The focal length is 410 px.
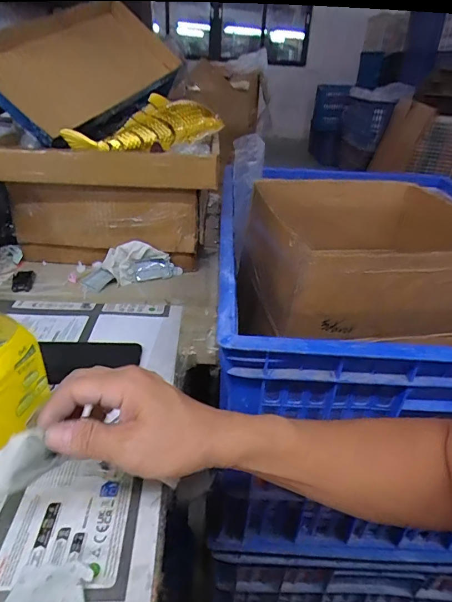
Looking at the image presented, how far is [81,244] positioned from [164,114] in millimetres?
283

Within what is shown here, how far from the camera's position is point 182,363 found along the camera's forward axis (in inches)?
22.26

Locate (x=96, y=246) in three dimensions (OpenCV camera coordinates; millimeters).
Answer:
(-246, -103, 774)

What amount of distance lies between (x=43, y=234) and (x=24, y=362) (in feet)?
1.514

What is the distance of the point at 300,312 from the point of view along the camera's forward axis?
521mm

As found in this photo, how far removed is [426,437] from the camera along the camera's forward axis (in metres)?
0.352

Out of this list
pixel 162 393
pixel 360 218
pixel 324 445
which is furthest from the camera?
pixel 360 218

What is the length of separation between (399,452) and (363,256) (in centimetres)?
22.6

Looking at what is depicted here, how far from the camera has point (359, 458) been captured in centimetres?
34.5

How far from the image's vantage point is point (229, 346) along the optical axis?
0.441 m

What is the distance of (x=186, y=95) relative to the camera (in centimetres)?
229.0

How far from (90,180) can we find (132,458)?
1.704 feet

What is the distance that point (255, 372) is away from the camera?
1.540 ft

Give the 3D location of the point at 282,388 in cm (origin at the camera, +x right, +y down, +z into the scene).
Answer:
(7.0, 10.8, 50.2)

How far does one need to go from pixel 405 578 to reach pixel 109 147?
0.905m

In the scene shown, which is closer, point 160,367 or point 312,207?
point 160,367

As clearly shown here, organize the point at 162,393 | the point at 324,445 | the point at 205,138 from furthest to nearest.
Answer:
the point at 205,138 → the point at 324,445 → the point at 162,393

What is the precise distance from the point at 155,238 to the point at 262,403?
15.00 inches

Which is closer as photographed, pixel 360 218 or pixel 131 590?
pixel 131 590

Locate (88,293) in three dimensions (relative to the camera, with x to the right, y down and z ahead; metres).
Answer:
(-0.240, -0.013, 0.708)

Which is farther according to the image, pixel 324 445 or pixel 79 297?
pixel 79 297

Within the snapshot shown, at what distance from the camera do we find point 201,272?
0.806 m

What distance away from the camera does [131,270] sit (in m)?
0.740
